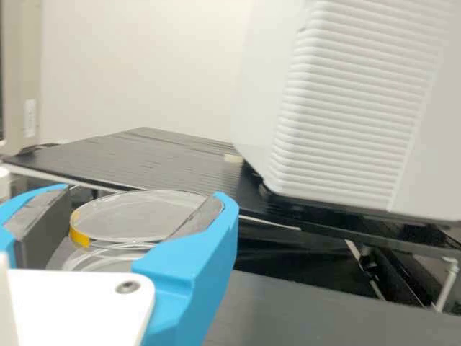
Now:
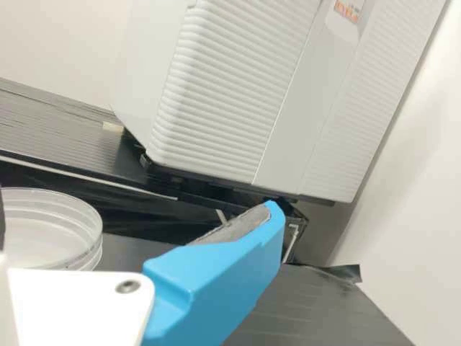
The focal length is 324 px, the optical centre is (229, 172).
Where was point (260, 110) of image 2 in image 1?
[391, 125]
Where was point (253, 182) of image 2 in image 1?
[390, 209]
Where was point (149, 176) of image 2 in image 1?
[269, 206]
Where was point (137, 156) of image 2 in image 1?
[256, 185]
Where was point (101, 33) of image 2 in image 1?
[219, 74]
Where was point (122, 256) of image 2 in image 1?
[247, 293]
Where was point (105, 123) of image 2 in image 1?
[226, 155]
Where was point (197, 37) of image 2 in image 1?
[311, 59]
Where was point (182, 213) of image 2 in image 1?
[305, 242]
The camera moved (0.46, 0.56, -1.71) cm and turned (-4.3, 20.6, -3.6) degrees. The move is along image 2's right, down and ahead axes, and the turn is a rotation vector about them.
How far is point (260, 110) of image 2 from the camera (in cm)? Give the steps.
Same point in image 1: (391, 125)
Lens distortion: small
Corrected for the turn = (391, 125) rotated by (4.3, -20.6, 3.6) degrees = (267, 112)
Shift in x = 267 - 260 = 7 px, too small to triangulate
Depth by eye ~ 36.3 cm
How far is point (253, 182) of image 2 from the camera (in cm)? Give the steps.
Same point in image 1: (390, 209)
Lens distortion: small
Corrected for the turn = (390, 209) rotated by (4.3, -20.6, 3.6) degrees = (260, 187)
Shift in x = 260 - 253 = 7 px, too small to triangulate
Depth by eye ~ 39.5 cm
